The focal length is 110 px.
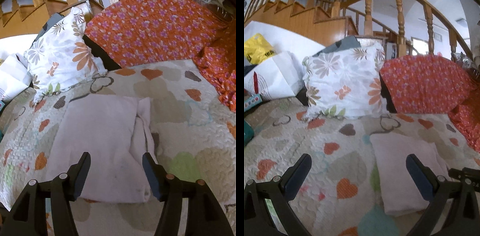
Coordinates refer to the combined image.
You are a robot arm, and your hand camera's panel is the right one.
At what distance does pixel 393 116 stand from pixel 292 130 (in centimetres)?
48.8

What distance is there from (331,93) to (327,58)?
204 millimetres

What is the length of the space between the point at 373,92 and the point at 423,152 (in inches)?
13.46

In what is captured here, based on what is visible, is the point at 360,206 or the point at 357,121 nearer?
the point at 360,206

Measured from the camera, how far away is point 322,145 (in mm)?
372

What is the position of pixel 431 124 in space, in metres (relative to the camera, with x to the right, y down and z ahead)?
(0.363, 0.032, 0.498)

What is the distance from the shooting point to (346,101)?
51.6 cm

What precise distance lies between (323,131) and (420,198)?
410 mm

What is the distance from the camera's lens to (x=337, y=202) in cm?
19.2

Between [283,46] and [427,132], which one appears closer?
[427,132]

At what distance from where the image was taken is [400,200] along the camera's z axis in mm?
186

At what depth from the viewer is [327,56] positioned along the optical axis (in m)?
0.527

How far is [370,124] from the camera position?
0.496 metres

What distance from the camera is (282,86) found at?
0.552 m

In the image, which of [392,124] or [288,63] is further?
[288,63]

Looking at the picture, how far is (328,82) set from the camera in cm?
53.1

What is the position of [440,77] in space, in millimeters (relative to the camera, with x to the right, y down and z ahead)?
(474, -248, 520)
